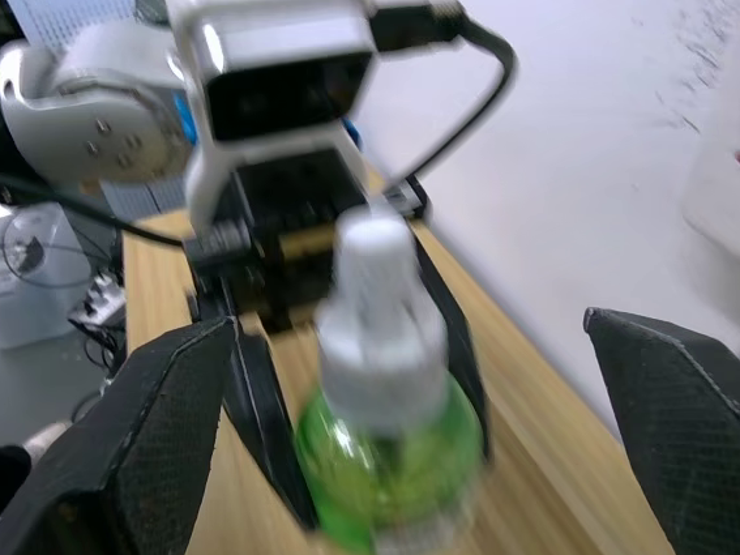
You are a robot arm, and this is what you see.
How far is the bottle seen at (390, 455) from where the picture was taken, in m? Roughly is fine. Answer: 0.11 metres.
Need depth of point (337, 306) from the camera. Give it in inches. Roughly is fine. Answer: 4 inches.
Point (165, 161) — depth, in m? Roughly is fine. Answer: 0.23 metres.
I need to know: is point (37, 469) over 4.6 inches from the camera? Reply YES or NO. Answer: NO.
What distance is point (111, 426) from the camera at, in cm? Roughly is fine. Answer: 6 centimetres.
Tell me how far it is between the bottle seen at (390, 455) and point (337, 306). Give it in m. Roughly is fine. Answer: 0.04 metres.
